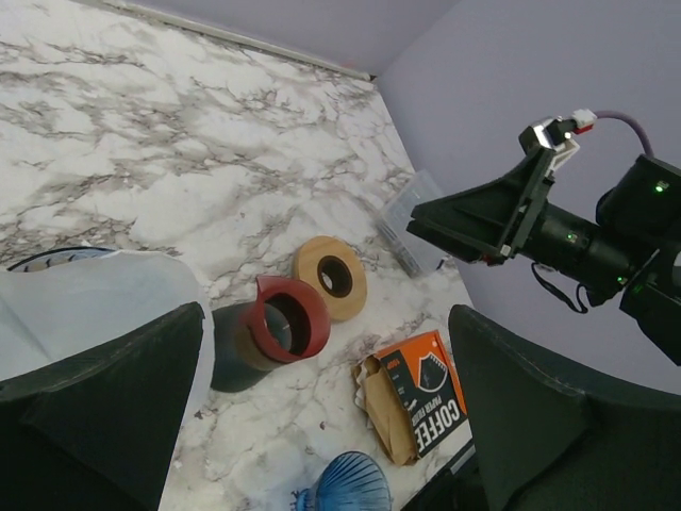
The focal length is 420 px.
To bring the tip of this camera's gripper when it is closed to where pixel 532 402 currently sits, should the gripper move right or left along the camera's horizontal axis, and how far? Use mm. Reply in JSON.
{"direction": "right", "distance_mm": 45}

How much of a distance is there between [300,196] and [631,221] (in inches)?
16.26

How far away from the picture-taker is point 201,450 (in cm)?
39.5

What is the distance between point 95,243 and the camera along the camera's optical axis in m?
0.402

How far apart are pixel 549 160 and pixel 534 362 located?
309 millimetres

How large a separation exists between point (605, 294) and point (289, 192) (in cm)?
41.4

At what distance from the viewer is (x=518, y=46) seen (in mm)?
748

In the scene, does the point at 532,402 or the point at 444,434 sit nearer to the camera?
the point at 532,402

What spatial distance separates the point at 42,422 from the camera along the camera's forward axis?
0.228ft

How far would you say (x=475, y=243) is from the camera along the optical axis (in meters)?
0.359

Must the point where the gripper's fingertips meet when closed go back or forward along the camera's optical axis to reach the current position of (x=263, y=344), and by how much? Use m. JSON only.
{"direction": "forward", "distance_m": 0.199}

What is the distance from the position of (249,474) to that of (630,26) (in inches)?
32.35

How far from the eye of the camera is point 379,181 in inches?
30.58

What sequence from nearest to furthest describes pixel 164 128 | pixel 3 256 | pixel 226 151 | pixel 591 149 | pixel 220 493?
pixel 3 256 → pixel 220 493 → pixel 164 128 → pixel 226 151 → pixel 591 149

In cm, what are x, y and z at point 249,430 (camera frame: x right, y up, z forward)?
(-9.9, -17.7, 43.4)

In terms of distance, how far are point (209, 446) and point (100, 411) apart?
357 mm

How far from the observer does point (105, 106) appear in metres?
0.463

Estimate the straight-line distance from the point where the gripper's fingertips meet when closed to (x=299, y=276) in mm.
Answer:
379

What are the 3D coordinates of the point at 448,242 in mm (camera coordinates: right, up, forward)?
(115, 20, 461)

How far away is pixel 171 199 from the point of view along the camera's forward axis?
0.474 metres

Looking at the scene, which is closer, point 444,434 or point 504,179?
point 504,179

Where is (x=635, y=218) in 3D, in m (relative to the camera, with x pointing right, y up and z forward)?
(0.254, 0.036, 0.359)

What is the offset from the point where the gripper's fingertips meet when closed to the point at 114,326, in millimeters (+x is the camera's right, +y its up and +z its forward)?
(-116, -16, 73)

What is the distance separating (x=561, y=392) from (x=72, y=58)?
571 millimetres

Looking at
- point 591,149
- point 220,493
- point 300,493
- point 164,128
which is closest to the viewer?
point 220,493

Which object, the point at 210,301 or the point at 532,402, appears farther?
the point at 210,301

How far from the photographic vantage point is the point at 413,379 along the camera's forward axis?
54.7cm
